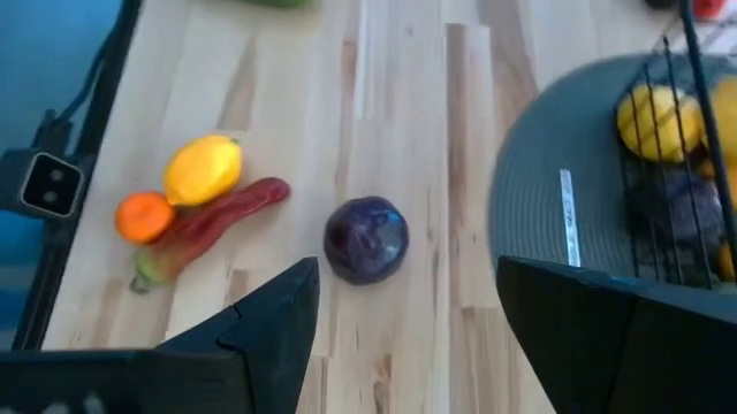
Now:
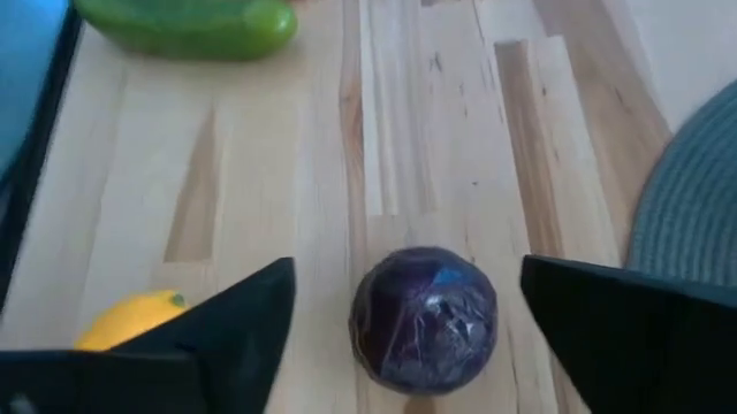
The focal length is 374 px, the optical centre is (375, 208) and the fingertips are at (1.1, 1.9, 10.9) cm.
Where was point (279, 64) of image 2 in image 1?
[302, 15]
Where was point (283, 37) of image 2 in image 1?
out of view
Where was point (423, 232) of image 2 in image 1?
[386, 137]
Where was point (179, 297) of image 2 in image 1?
[235, 139]
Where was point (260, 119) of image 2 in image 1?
[288, 47]
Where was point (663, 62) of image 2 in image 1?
[544, 52]
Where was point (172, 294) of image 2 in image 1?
[232, 138]
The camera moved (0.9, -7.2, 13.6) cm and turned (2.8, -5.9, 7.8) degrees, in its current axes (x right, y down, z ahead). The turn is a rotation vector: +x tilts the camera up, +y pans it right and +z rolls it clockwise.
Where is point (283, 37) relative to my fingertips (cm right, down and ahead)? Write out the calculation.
In image 1: out of view, so can't triangulate
Depth by eye ≈ 25.2 cm
Right of the camera = (x - centre x) * depth / focal length = (283 - 375) * 25.2 / 374 = -6.2 cm
Down from the camera = (y - centre y) * depth / focal length = (37 - 208) * 25.2 / 374 = -11.5 cm
From the fingertips = (right, down, depth) - fingertips = (-6.2, -11.5, 25.2) - (1.1, 1.9, 10.9) = (-7.3, -13.4, 14.3) cm
Between the fingers? no
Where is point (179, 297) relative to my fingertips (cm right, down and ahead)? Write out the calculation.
In image 1: (235, 139)
Lens distortion: small
Corrected for the turn = (235, 139) rotated by (-2.8, 5.9, -7.8) degrees = (272, 176)
Parallax in y = 176 - 297 = -121 px
Pixels from centre = 176 - 208 = -32 px
Depth = (focal length * move down - pixels from centre * move ahead) / parallax = (374 * (-7.2) - (-32) * 13.6) / (-121) = (-2692.8 - (-435.2)) / (-121) = -2257.6 / (-121) = 18.7 cm
Right of the camera = (x - centre x) * depth / focal length = (179 - 375) * 18.7 / 374 = -9.8 cm
Down from the camera = (y - centre y) * depth / focal length = (297 - 208) * 18.7 / 374 = 4.5 cm
From the fingertips = (right, down, depth) - fingertips = (-9.8, 4.5, 18.7) - (1.1, 1.9, 10.9) = (-10.9, 2.6, 7.8) cm
Between the fingers? no
